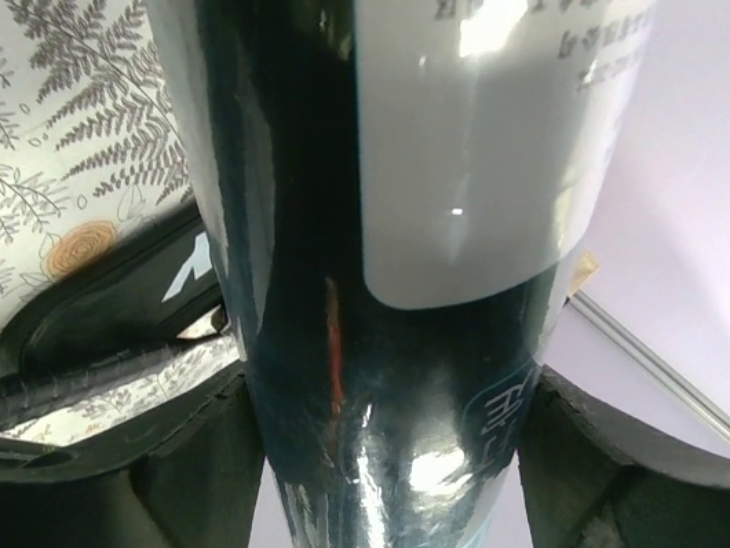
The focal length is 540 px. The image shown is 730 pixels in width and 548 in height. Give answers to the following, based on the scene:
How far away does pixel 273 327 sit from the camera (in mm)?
85

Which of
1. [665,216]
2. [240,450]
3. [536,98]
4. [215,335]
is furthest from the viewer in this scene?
[665,216]

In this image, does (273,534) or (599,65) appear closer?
(599,65)

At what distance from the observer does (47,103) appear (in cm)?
20.8

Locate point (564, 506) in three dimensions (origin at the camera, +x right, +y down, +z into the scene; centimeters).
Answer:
(3.6, 4.2, 9.3)

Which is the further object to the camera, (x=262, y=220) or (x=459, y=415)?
(x=459, y=415)

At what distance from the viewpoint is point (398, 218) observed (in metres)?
0.067

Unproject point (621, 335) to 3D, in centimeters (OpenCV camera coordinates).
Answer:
(49.1, 11.7, 99.4)

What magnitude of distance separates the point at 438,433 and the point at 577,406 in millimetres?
26

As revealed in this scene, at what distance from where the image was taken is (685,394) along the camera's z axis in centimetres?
96.9

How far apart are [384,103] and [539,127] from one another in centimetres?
1.9

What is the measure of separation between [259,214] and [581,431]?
61 mm

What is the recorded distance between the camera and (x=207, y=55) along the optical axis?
62mm

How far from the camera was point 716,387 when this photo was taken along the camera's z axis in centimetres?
91.5

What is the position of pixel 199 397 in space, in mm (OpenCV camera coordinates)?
(-31, 23, 103)

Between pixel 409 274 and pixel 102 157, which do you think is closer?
pixel 409 274

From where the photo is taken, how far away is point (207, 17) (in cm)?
5.9

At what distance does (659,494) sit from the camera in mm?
59

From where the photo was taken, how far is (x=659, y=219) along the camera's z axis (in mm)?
762

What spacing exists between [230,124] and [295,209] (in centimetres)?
1.3

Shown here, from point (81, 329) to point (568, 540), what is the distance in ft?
0.941

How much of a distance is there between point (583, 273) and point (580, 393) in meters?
0.704

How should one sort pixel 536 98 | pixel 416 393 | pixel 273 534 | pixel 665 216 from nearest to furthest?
pixel 536 98
pixel 416 393
pixel 665 216
pixel 273 534
